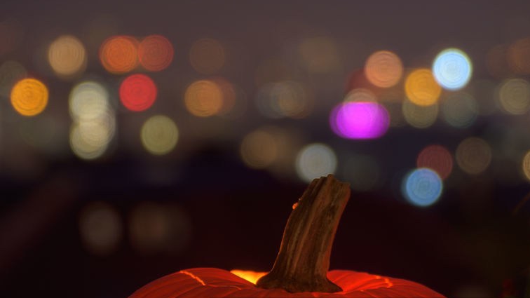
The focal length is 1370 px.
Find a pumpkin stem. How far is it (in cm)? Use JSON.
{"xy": [309, 240], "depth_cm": 91.6}
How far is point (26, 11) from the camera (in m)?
1.124
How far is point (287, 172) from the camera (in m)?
1.204
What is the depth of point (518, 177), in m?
1.196
